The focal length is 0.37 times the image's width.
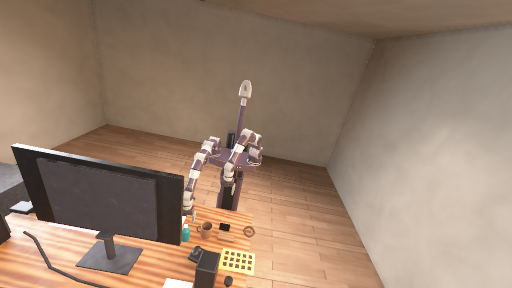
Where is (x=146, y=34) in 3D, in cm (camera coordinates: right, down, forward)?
(-203.1, -203.1, 372.7)

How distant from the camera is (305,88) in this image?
3.964m

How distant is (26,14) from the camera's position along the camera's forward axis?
268.9cm

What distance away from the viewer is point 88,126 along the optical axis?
4059 mm

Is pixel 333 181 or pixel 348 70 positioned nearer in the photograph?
pixel 348 70

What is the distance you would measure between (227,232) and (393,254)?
195.3 cm

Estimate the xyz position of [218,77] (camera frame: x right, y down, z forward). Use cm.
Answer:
(-74.1, -131.5, 397.4)

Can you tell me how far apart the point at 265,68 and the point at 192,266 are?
3.430 meters

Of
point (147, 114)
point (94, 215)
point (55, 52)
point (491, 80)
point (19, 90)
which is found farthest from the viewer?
point (147, 114)

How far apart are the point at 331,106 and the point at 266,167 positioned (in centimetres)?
181.6

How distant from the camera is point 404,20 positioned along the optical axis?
2.104 meters

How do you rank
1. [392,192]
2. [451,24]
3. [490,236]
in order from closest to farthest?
[490,236] < [451,24] < [392,192]

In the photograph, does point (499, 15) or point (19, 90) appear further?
point (19, 90)

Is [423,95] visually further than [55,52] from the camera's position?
No

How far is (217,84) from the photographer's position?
403.1 centimetres

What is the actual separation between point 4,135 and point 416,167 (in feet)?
17.002

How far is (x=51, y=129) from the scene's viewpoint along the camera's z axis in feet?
10.916

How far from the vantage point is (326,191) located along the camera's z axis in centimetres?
380.1

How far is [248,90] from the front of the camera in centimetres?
163.3

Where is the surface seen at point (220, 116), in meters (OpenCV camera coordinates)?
(-0.761, -0.590, 4.308)

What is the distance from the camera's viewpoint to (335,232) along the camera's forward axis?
2910 mm

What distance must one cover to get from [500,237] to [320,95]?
3.097m

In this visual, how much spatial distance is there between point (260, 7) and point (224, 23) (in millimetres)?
879
